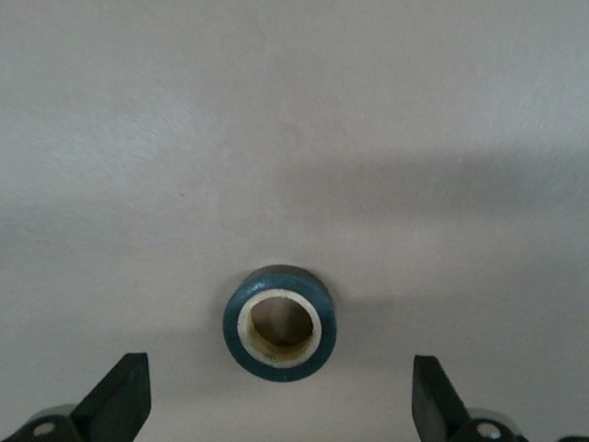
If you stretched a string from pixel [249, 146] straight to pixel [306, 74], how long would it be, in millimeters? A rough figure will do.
Roughly 43 millimeters.
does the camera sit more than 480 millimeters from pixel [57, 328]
No.
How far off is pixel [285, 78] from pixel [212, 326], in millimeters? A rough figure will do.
Roughly 126 millimeters.
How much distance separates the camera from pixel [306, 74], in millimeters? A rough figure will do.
Roughly 208 millimeters.
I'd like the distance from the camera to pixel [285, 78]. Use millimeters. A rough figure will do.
Roughly 208 millimeters.
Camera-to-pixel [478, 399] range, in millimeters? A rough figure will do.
Roughly 225 millimeters.
